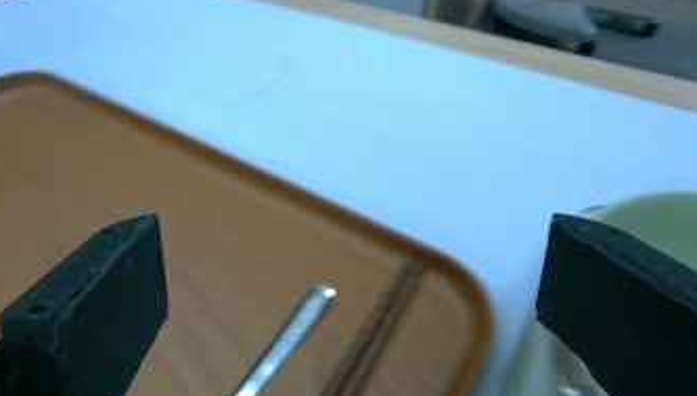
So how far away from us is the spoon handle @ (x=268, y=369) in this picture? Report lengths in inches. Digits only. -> 7.0
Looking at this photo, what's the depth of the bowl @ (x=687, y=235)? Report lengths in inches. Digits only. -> 6.8
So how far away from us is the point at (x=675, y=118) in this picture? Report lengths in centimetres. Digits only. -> 32.5
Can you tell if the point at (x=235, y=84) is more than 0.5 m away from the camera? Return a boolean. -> False
